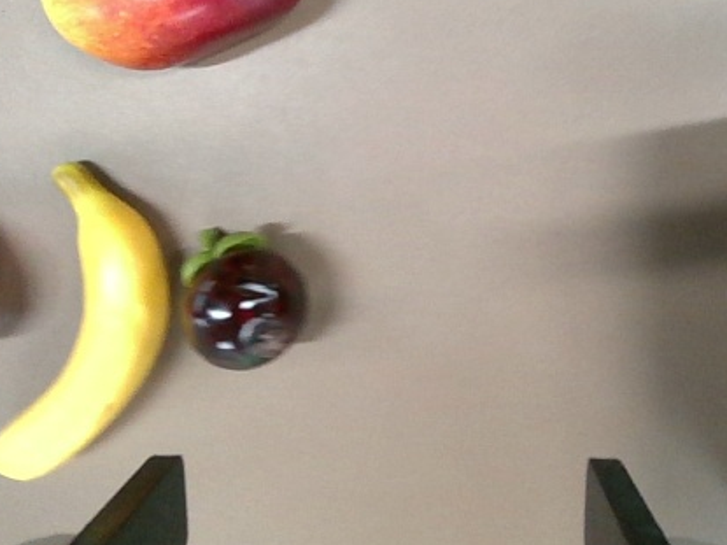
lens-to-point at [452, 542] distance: 0.401 m
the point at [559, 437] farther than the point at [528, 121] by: 0.051 m
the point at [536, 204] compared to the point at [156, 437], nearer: The point at [536, 204]
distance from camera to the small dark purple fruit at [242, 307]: 0.323 m
